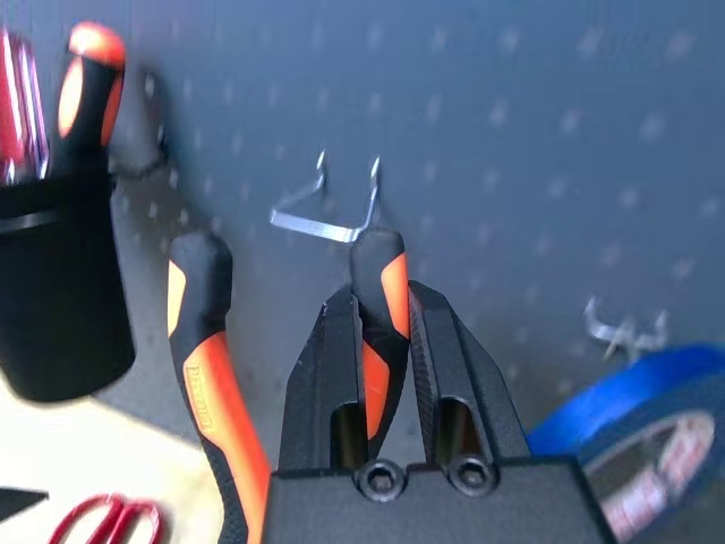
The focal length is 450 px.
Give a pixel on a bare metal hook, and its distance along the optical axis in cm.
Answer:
[315, 228], 23.3 cm

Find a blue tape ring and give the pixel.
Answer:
(634, 435)

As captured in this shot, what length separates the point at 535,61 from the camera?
0.16 m

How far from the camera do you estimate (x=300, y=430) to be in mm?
79

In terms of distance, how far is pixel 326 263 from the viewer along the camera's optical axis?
9.48 inches

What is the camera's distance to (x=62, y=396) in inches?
9.13

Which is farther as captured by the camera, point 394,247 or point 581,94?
point 581,94

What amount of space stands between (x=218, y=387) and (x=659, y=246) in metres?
0.17

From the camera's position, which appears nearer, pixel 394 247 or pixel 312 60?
pixel 394 247

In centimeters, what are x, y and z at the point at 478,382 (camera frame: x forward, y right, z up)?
(8.7, 2.3, -2.1)

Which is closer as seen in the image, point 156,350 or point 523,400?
point 523,400

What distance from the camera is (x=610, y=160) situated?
0.539 ft

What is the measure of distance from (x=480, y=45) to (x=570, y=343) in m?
0.14

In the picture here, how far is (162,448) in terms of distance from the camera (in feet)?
1.39

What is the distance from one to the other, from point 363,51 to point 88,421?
1.489 ft

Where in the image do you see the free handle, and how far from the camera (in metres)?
[210,353], 0.109 metres

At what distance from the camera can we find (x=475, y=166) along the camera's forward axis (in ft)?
0.60

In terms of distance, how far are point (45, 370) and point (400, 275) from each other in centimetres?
20.5

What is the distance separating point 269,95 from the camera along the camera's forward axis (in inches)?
8.18

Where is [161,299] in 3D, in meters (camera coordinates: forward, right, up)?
(0.325, -0.145, -0.019)
